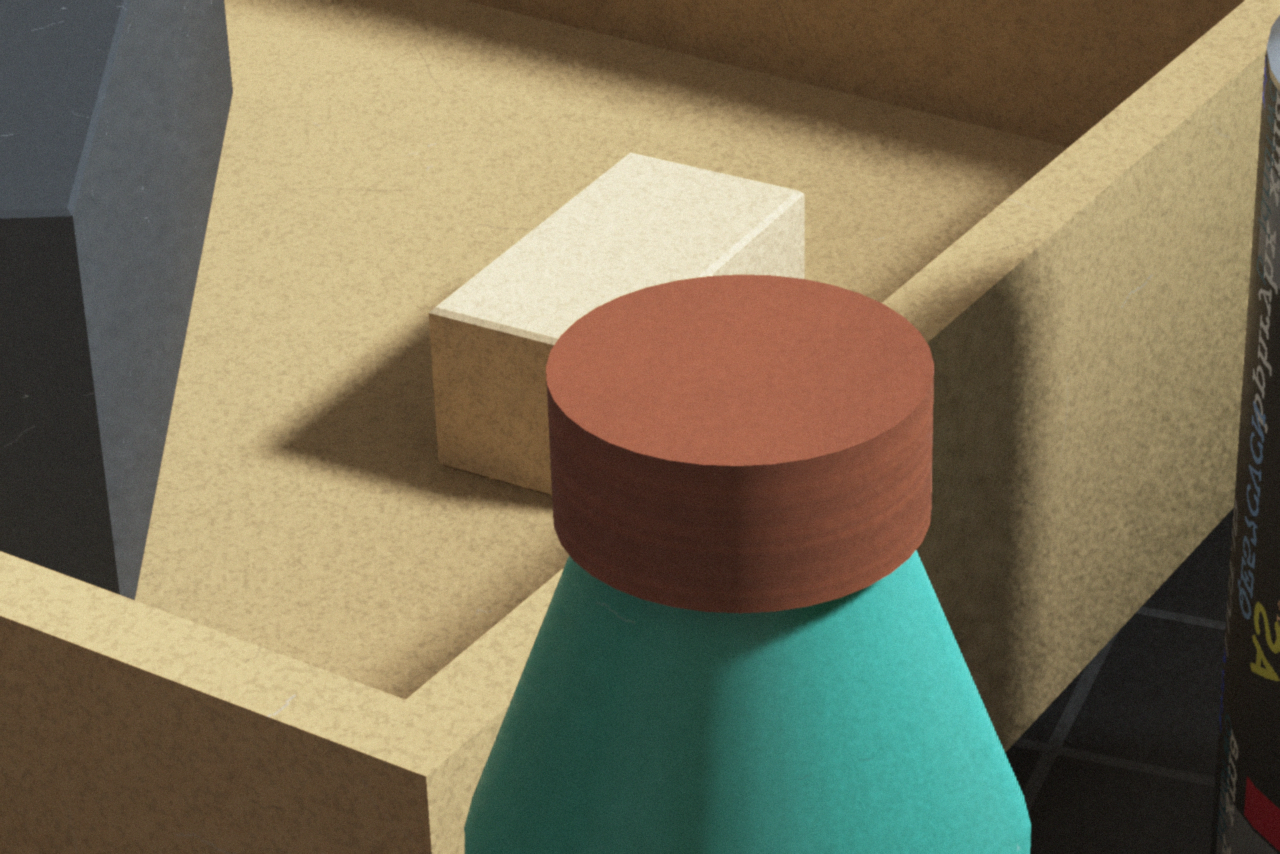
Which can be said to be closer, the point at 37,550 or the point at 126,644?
the point at 126,644

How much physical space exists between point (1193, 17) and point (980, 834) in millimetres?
341

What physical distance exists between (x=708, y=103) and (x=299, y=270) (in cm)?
9.4

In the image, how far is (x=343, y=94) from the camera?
0.651 meters

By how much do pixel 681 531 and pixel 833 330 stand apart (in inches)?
0.94

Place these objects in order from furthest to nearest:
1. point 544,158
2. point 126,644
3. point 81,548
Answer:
point 544,158 → point 81,548 → point 126,644

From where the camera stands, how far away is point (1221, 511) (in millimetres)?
519

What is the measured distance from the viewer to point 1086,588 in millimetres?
480

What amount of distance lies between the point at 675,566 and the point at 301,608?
0.245 m

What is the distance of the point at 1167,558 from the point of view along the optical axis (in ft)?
1.654

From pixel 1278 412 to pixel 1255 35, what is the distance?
115 millimetres

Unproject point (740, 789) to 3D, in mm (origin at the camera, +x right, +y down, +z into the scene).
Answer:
(8, 28, 268)

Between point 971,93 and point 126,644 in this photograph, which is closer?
point 126,644

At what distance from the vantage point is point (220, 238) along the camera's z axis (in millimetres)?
602

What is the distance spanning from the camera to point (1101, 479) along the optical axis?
1.556 ft

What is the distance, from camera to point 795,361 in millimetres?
269

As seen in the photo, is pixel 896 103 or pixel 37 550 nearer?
pixel 37 550

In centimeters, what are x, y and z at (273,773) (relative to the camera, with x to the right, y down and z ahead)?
(-3.8, 3.6, 35.6)

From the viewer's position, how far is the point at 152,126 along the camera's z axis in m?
0.538

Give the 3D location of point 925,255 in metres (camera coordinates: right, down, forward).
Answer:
(0.048, -0.029, 0.589)

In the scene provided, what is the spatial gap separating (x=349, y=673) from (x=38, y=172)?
82 mm

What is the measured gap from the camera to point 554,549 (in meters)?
0.512

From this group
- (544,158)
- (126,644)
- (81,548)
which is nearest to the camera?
(126,644)
